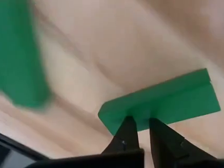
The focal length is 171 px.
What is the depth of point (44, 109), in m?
0.126
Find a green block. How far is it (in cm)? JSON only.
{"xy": [162, 100], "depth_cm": 9.7}
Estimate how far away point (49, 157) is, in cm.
16.5
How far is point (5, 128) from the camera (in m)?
0.147
